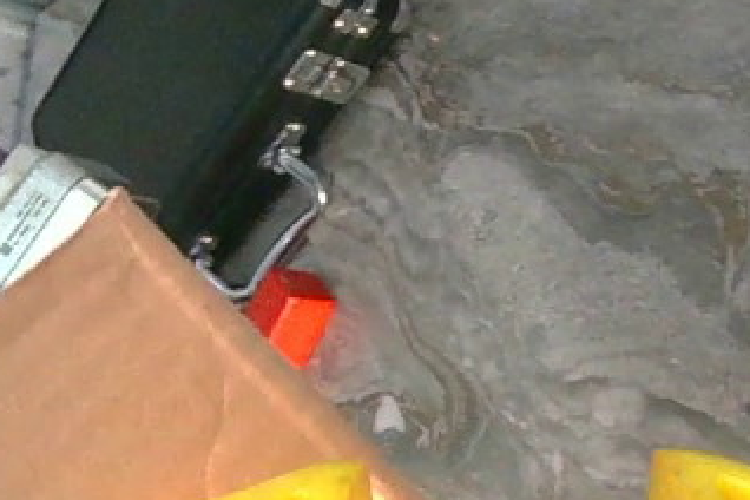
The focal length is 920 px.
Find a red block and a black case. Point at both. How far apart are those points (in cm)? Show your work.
Red block: pixel (291, 307), depth ≈ 46.8 cm
Black case: pixel (253, 8), depth ≈ 47.8 cm
Offset in the image plane ≈ 15.5 cm
Depth offset = 47.8 - 46.8 = 1.0 cm
Distance = sqrt(offset in the image plane^2 + depth offset^2) = sqrt(15.5^2 + 1.0^2) = 15.5 cm
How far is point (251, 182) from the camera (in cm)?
51.5
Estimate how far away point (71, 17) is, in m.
0.838
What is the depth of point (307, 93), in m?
0.482
